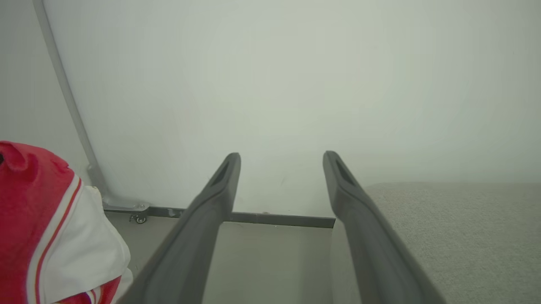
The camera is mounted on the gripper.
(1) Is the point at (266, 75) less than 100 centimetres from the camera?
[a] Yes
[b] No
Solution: a
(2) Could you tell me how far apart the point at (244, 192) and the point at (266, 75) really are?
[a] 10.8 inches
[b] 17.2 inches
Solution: b
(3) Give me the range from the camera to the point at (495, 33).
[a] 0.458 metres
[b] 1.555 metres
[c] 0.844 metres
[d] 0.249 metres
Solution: a
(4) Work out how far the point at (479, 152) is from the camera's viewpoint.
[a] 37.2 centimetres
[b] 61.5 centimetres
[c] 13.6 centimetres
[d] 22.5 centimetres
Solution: b
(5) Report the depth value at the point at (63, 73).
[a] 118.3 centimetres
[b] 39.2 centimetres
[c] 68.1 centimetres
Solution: c
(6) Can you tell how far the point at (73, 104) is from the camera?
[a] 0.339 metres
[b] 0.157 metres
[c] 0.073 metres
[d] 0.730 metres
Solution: d
